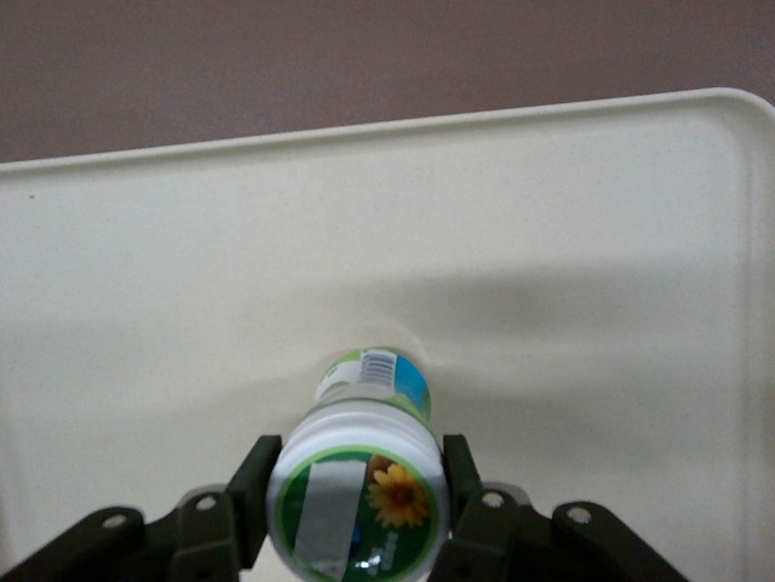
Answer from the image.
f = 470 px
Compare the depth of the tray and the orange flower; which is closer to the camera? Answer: The orange flower, by the look of it.
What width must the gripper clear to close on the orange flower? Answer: Roughly 1.4 cm.
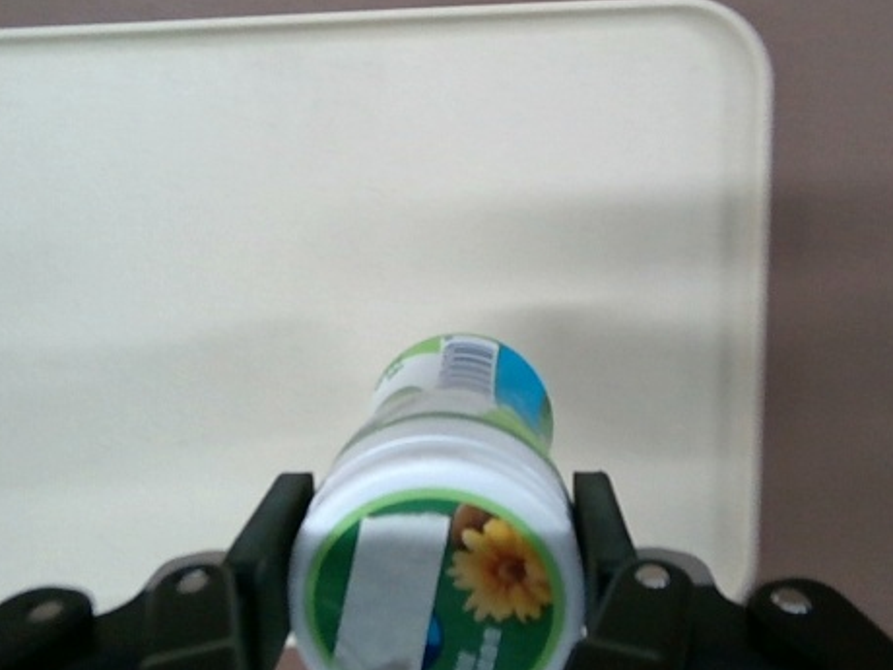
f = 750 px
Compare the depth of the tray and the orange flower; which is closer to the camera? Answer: The orange flower, by the look of it.
